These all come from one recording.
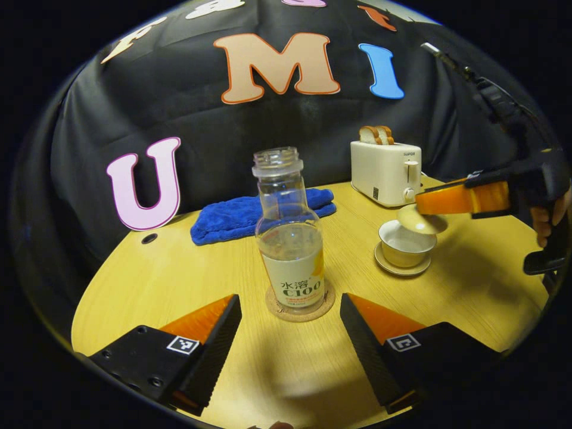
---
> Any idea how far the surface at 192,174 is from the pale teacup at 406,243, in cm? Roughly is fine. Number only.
54
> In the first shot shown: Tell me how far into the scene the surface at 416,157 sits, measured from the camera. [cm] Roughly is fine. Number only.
33
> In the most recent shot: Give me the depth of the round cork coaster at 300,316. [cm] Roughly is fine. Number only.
18
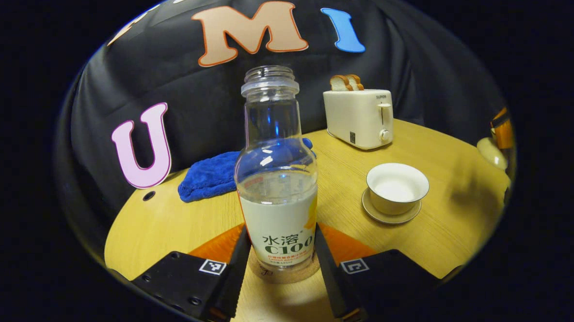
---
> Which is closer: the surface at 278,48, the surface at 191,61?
surface at 191,61
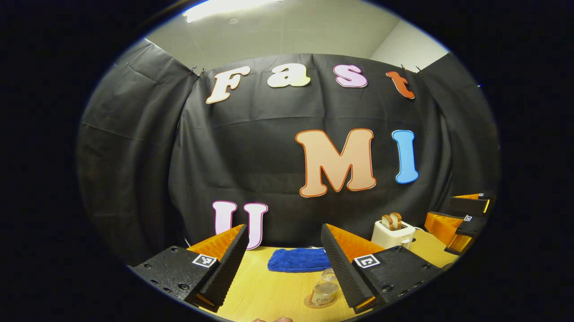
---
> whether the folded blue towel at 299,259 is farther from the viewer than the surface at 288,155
No.
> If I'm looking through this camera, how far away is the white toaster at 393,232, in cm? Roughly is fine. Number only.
33
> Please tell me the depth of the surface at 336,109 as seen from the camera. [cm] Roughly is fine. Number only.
60
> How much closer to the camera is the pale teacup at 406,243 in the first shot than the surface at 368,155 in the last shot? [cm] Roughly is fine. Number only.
33
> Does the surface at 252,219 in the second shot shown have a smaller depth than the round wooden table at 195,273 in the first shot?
Yes.
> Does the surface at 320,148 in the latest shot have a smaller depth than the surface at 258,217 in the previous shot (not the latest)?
No.
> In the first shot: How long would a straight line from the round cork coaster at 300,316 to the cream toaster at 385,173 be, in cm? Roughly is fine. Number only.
35
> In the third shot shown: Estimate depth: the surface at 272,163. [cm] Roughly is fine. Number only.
60
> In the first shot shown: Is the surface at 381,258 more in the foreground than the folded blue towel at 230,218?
Yes.
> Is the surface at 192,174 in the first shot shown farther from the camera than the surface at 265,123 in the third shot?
No.
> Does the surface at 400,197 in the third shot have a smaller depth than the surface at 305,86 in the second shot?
No.
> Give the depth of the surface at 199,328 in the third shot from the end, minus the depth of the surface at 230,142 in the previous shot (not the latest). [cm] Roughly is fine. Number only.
-37
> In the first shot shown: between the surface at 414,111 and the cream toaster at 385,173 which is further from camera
surface at 414,111
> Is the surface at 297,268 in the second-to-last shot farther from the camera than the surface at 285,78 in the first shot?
No.
